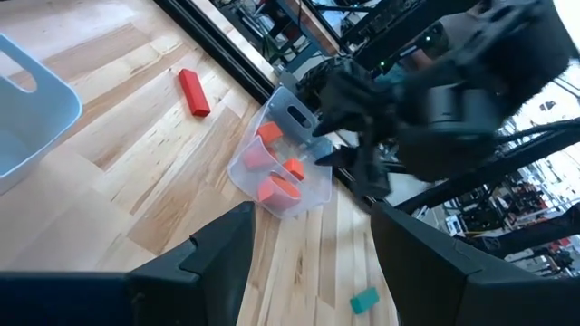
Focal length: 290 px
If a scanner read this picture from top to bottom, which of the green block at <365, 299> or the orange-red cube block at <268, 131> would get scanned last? The green block.
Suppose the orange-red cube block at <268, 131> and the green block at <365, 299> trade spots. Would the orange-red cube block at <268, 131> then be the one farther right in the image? Yes.
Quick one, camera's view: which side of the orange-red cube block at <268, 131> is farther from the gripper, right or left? Left.
